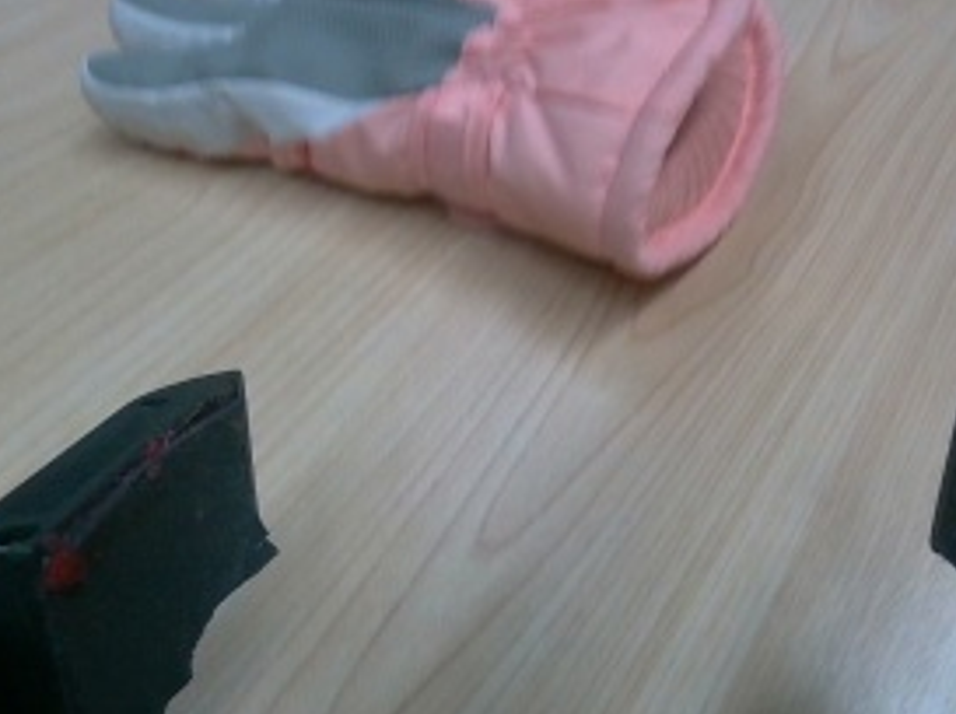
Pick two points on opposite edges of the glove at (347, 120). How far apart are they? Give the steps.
Physical size ≈ 18.5 cm
Edge pixels: (106, 120), (772, 120)
Apparent size = 772 - 106 = 666 px
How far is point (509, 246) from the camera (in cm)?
18.8
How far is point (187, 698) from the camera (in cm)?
12.1
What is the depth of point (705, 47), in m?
0.155
